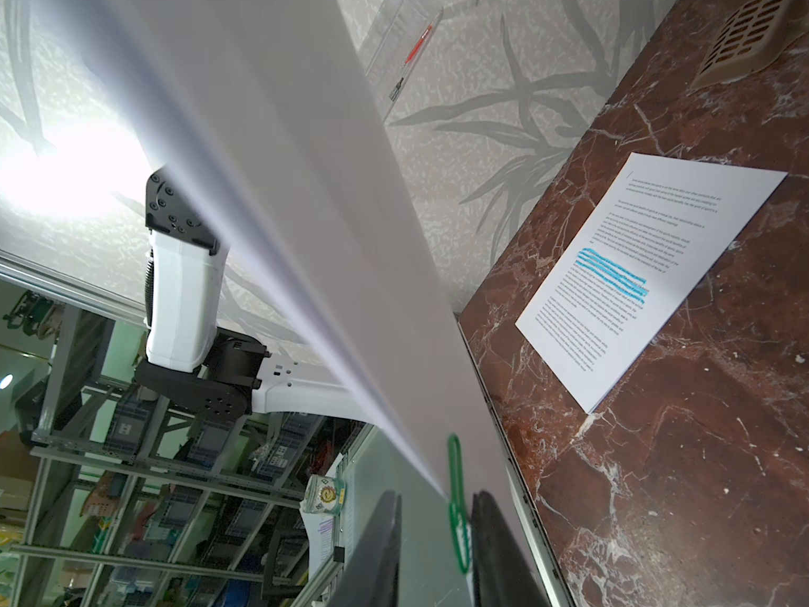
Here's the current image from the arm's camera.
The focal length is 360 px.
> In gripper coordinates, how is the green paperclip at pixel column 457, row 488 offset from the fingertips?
5mm right, then 10mm up, then 2mm back
